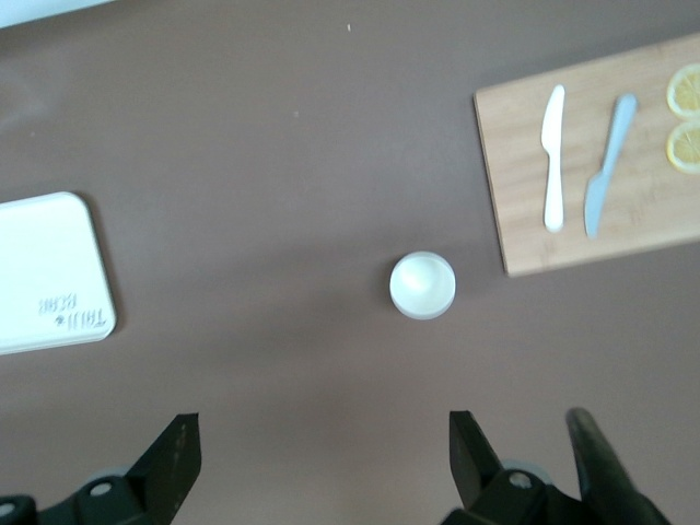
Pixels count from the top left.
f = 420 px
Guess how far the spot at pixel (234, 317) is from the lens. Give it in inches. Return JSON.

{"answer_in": 24.2}

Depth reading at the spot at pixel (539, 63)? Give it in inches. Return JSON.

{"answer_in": 20.7}

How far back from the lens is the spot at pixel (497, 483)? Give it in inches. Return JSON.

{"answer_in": 4.1}

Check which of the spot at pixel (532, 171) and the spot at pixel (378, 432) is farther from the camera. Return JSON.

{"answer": "spot at pixel (378, 432)"}

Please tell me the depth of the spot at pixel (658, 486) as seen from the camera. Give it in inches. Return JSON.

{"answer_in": 23.6}

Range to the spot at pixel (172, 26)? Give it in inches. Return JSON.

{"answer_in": 22.0}

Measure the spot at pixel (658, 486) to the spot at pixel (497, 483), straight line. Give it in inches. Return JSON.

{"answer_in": 27.2}

